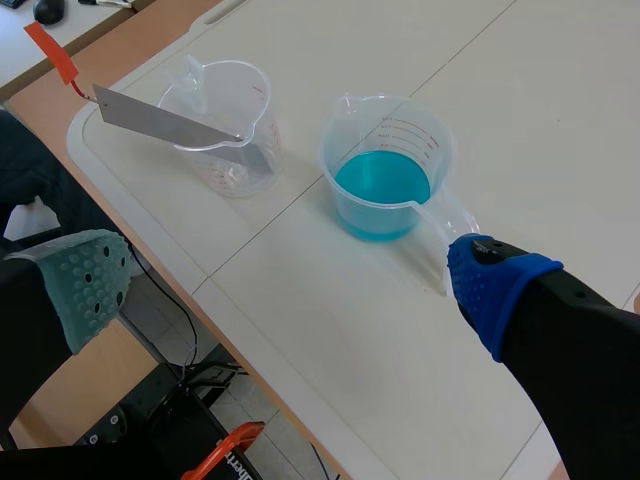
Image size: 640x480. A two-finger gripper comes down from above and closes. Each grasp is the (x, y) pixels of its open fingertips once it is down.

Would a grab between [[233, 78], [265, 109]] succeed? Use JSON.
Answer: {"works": false, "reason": "finger_hits_object"}

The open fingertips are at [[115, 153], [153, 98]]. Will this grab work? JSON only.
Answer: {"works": true}

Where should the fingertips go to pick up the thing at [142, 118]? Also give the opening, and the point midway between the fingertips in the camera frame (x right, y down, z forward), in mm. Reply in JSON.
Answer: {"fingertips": [[243, 135], [296, 137]], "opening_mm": 46, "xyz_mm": [-46, -83, 321]}

